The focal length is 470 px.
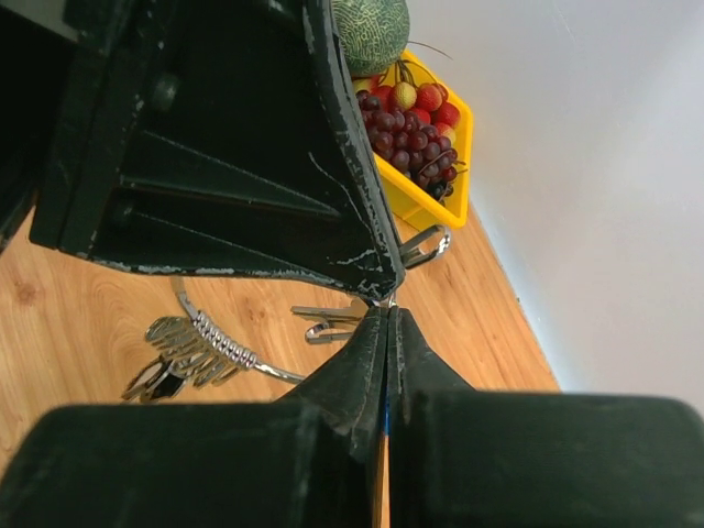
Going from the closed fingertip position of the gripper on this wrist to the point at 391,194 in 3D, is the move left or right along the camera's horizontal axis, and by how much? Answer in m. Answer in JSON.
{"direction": "right", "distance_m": 0.043}

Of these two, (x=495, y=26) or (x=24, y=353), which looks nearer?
(x=24, y=353)

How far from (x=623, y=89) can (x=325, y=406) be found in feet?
2.217

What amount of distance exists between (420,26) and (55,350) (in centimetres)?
70.1

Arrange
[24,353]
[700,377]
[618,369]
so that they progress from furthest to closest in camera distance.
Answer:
[618,369] → [700,377] → [24,353]

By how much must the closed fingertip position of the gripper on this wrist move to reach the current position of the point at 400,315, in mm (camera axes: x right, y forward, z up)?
(9, -16, 3)

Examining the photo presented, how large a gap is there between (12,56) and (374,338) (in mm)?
86

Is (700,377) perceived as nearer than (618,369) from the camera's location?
Yes

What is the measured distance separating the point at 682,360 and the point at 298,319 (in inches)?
20.56

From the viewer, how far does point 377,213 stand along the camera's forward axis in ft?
0.376

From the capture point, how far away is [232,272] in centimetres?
12.0

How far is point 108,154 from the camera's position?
85 mm

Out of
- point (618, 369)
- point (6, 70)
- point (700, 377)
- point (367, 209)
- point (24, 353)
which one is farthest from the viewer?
point (618, 369)

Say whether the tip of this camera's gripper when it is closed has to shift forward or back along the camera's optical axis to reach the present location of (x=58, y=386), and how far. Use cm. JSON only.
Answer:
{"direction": "forward", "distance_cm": 18.0}

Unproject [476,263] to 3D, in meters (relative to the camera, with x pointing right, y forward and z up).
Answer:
(0.186, 0.690, 0.001)

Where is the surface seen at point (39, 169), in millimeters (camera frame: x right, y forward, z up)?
(-58, 92, 18)

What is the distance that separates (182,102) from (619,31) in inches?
26.54

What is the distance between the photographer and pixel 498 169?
0.727 meters

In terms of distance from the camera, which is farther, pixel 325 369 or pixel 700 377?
pixel 700 377

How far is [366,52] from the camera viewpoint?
1.820ft

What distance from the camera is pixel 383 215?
116 mm

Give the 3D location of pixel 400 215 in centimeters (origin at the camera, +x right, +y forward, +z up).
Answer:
(6.4, 60.2, 6.3)

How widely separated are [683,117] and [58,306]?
68.4 centimetres

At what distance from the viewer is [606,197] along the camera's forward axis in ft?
2.061

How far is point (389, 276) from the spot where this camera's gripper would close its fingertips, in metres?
0.023

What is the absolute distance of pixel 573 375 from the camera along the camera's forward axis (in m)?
0.708

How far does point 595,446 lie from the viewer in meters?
0.031
